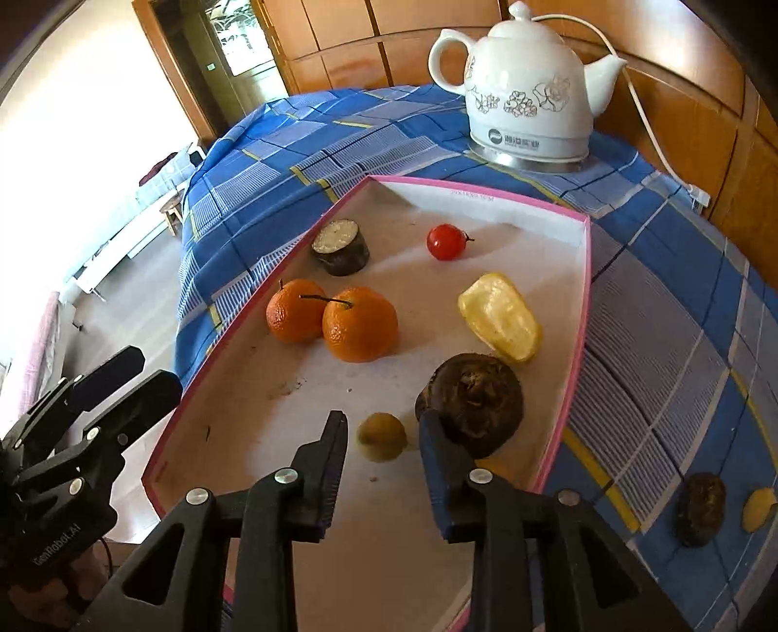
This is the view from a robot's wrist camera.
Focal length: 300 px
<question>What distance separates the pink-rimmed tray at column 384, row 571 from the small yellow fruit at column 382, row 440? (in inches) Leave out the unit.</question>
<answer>2.7</answer>
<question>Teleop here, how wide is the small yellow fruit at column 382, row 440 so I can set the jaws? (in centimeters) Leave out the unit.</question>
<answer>2.3</answer>
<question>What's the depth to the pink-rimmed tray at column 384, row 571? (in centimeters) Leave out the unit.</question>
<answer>11.2</answer>
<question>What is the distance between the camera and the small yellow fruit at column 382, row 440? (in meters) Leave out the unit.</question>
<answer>0.130</answer>
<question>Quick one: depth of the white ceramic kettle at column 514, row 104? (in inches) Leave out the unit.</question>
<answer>7.8</answer>
